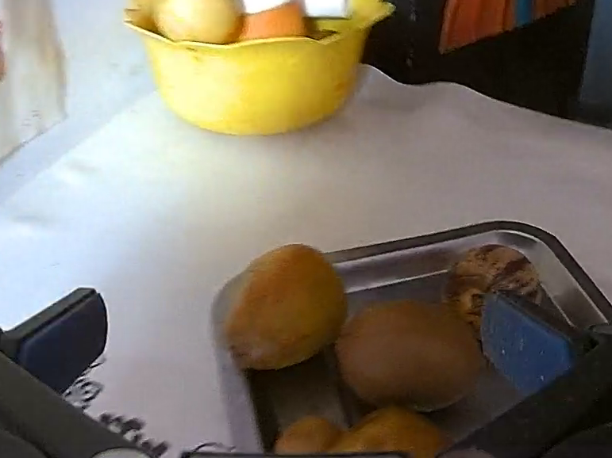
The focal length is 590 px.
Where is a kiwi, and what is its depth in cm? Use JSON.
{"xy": [408, 354], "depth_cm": 22.9}
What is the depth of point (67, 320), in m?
0.12
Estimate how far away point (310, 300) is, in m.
0.26
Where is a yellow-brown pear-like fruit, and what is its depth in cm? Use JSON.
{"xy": [286, 307], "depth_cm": 25.4}
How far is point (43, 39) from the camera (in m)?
0.40
